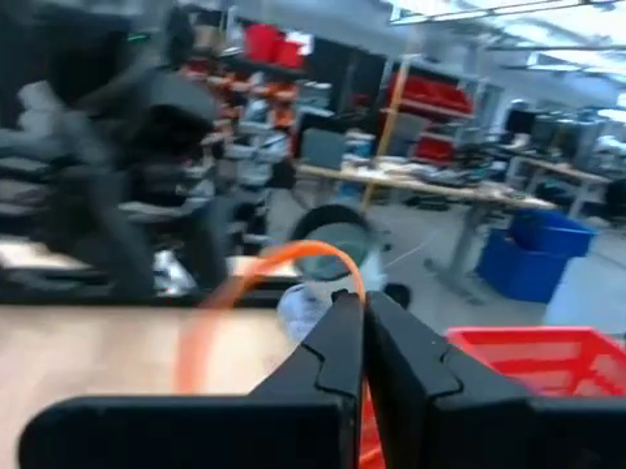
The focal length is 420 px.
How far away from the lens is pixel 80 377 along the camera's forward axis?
0.438 m

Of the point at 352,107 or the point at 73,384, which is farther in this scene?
the point at 352,107

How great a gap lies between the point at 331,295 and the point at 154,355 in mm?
222

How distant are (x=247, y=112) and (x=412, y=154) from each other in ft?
5.801

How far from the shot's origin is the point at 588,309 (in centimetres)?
317.2

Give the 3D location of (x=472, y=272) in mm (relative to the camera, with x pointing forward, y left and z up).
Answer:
(3365, -1281, -309)

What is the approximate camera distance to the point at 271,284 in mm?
681

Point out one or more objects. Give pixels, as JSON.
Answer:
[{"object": "orange rubber band", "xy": [268, 262]}]

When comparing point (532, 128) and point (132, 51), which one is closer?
point (132, 51)

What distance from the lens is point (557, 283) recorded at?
9.982 feet

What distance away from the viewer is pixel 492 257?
3.213m

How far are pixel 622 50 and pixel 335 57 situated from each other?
327.7cm

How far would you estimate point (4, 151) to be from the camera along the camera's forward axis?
21.0cm

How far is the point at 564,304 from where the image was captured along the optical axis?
3.163 meters

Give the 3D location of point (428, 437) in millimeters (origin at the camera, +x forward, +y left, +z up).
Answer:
(59, -16, -29)

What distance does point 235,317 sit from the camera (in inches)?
23.64

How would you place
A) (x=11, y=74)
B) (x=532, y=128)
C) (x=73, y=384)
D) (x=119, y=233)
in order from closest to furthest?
(x=119, y=233)
(x=73, y=384)
(x=11, y=74)
(x=532, y=128)

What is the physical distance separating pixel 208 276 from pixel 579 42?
573.3 cm
